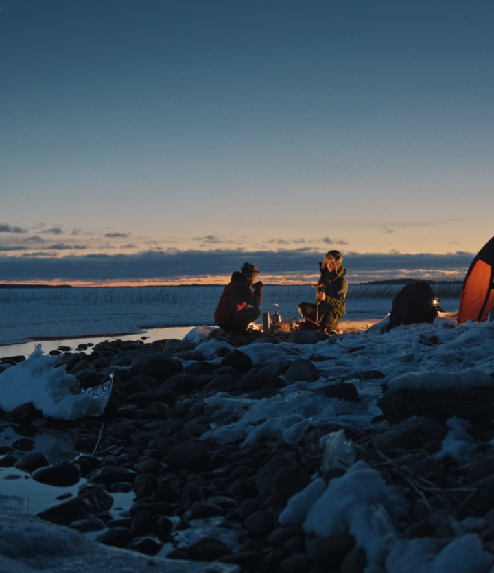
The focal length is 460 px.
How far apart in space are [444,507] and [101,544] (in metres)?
1.76

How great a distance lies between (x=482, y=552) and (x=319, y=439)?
1.56 m

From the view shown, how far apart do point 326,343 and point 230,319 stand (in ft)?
9.48

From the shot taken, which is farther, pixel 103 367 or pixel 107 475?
pixel 103 367

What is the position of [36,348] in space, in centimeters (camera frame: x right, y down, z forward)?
(-251, 74, 552)

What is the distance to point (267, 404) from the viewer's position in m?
4.12

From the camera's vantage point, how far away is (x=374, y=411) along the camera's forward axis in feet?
12.5

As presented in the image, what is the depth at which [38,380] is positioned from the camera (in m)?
5.18

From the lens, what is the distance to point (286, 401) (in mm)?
4059

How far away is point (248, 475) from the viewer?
315cm

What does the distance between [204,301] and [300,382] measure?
2401cm

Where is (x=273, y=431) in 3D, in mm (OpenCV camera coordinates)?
(208, 1138, 3646)

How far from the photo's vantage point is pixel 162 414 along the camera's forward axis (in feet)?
15.9

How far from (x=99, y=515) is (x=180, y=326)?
13.3 meters

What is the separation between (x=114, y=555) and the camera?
2318 mm

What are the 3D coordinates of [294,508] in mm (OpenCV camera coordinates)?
(252, 1168, 2443)

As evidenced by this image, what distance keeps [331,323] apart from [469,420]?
291 inches

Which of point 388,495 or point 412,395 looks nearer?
point 388,495

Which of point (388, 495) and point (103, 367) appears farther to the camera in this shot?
point (103, 367)

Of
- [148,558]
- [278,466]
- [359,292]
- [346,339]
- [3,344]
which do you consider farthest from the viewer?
[359,292]

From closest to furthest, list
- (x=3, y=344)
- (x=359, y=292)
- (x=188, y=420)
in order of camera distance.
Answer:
(x=188, y=420), (x=3, y=344), (x=359, y=292)

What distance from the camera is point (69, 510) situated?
9.10 feet

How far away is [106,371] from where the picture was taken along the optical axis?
6.14 metres
